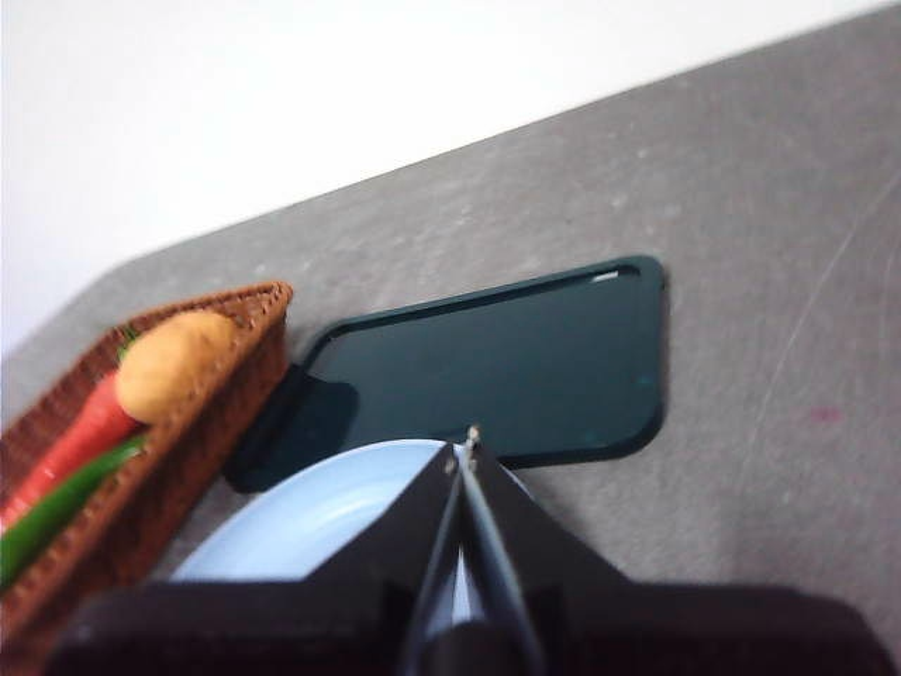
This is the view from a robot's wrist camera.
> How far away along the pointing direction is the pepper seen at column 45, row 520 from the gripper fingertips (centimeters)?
20.0 centimeters.
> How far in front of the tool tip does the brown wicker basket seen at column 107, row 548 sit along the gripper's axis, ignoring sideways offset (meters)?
0.154 meters.
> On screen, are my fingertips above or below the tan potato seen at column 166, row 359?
Below.
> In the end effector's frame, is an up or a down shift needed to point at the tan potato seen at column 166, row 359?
Down.
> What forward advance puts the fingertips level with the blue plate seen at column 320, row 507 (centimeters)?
16.9 centimeters.
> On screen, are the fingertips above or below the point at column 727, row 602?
Above.
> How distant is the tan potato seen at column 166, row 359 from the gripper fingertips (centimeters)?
35.1 centimeters.
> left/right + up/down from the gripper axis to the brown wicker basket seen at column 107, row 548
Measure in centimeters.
17.7 centimeters to the left; 14.2 centimeters down.
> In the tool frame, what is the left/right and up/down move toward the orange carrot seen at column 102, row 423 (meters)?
0.245 meters to the left; 0.141 meters down.
